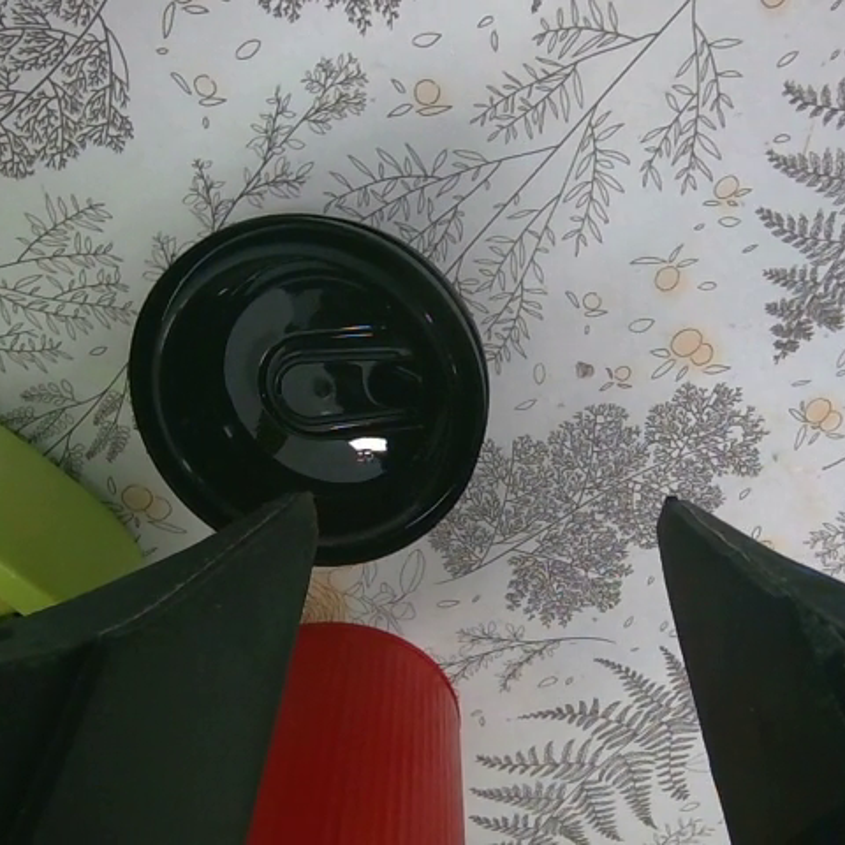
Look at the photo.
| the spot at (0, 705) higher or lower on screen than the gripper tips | lower |
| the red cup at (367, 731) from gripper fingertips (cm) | 12 |
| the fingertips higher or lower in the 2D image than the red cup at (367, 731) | higher |
